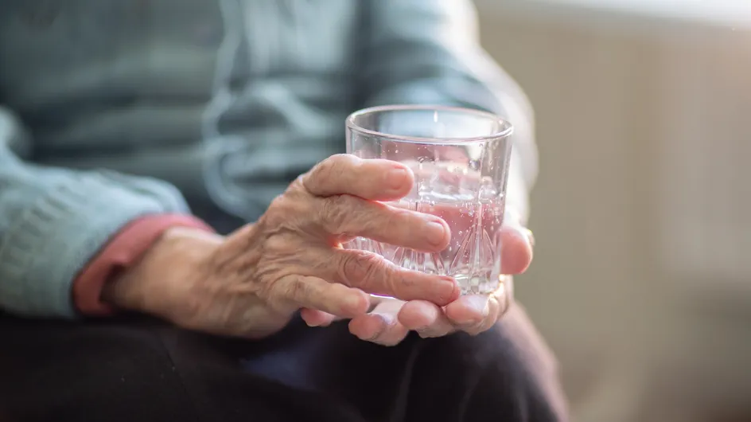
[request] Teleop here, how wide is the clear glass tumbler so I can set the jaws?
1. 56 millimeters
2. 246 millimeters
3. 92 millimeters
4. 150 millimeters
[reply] 3
